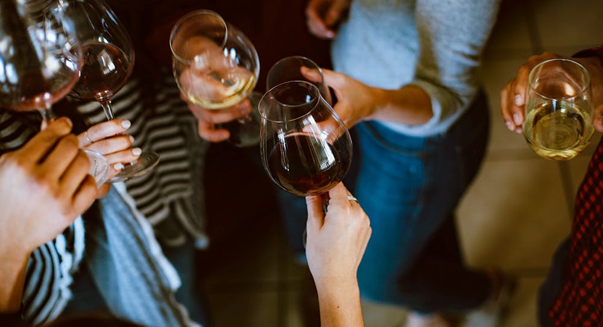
narrower than 170 millimetres, the red wine glass seen at [302, 140]? Yes
narrower than 150 millimetres, the wine glass seen at [216, 69]? Yes
Which has the larger depth value, the red wine glass seen at [302, 140] or the wine glass seen at [216, 69]? The wine glass
